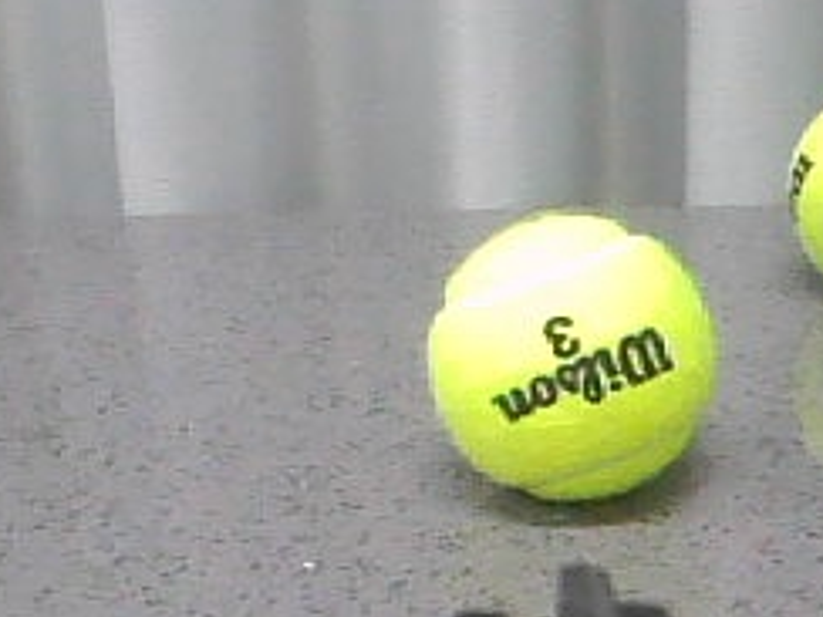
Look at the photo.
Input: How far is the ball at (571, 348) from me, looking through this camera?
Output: 0.358 m.
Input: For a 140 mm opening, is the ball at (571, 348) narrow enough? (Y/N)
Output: Y.
